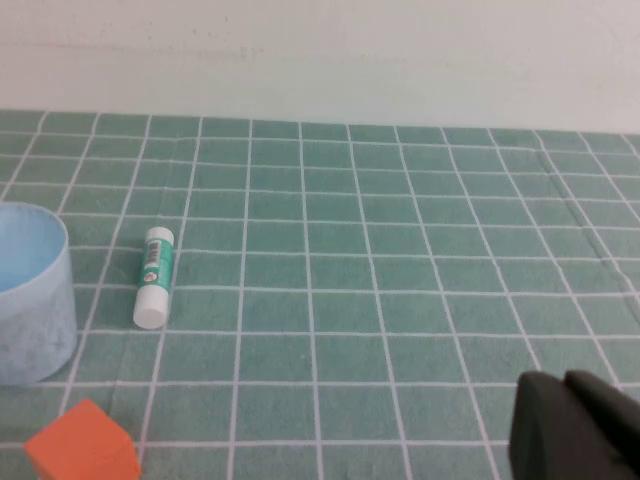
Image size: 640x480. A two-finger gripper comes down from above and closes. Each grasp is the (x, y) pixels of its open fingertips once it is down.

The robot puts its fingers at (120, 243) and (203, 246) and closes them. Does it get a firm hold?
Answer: Yes

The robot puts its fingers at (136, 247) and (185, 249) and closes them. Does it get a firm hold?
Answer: Yes

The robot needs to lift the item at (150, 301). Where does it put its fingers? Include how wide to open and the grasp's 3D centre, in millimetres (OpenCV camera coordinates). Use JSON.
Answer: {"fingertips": [[127, 266], [189, 265]], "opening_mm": 42, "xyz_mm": [-109, 13, 430]}

